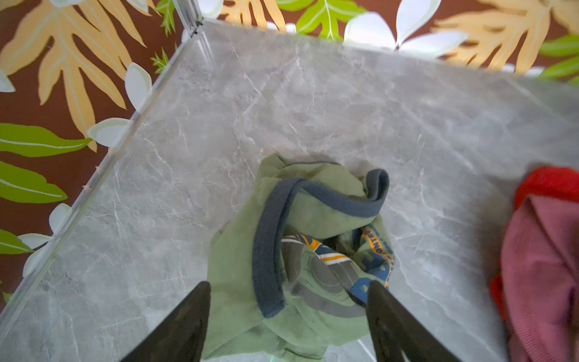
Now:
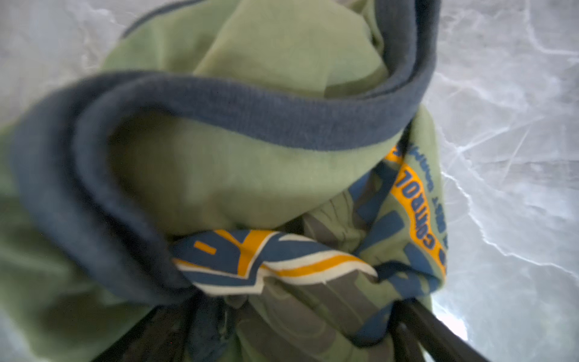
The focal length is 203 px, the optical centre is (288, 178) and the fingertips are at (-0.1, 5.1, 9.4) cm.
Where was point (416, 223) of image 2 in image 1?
[373, 245]
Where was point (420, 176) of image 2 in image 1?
[375, 234]
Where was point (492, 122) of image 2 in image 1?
[409, 230]
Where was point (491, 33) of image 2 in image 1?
[409, 195]
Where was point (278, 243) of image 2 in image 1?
[322, 247]
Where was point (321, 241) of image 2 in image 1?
[341, 253]
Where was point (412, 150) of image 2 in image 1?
[373, 228]
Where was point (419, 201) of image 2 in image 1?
[374, 239]
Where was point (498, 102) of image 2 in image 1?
[411, 222]
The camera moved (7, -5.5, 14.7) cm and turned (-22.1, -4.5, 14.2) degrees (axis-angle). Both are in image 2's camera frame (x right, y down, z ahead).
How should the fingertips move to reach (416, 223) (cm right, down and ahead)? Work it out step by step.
In image 1: (373, 245)
Lens distortion: small, but non-square pixels can throw off triangulation
Estimated depth: about 8.0 cm
Right of the camera = (x - centre x) * depth / focal length = (416 - 288) * 8.0 / 203 = 5.0 cm
Down from the camera = (y - centre y) * depth / focal length = (223 - 178) * 8.0 / 203 = 1.8 cm
Offset = (right, down, depth) - fingertips = (5.0, 1.8, 8.0) - (-0.1, 5.1, 9.4) = (5.1, -3.3, -1.4) cm
Between the fingers? no
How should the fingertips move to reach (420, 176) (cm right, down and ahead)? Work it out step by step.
In image 1: (375, 234)
Lens distortion: small, but non-square pixels can throw off triangulation
Estimated depth: about 8.4 cm
Right of the camera = (x - centre x) * depth / focal length = (420 - 288) * 8.4 / 203 = 5.5 cm
Down from the camera = (y - centre y) * depth / focal length = (176 - 178) * 8.4 / 203 = -0.1 cm
Offset = (right, down, depth) - fingertips = (5.5, -0.1, 8.4) - (-0.1, 5.1, 9.4) = (5.6, -5.2, -1.0) cm
Between the fingers? no
